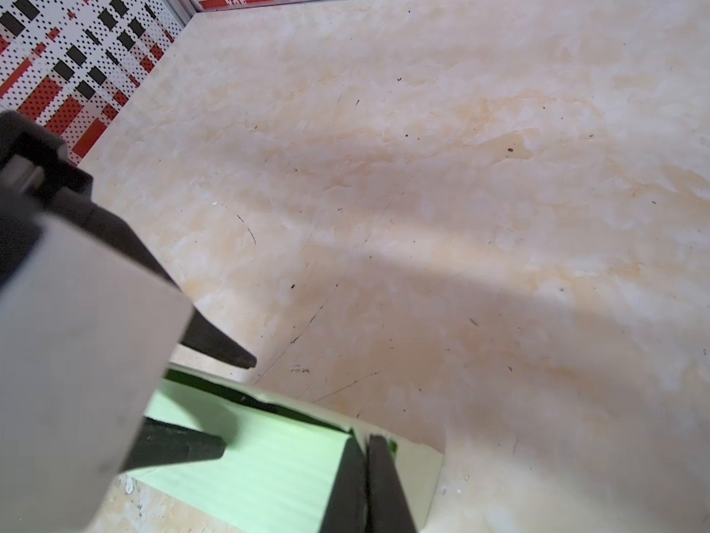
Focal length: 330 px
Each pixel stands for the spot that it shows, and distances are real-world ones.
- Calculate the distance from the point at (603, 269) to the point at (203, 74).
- 55.3 centimetres
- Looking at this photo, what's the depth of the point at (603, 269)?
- 21.0 centimetres
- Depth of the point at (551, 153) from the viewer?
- 25.5 centimetres
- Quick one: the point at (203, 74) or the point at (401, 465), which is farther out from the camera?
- The point at (203, 74)
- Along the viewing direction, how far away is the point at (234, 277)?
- 31.5 centimetres
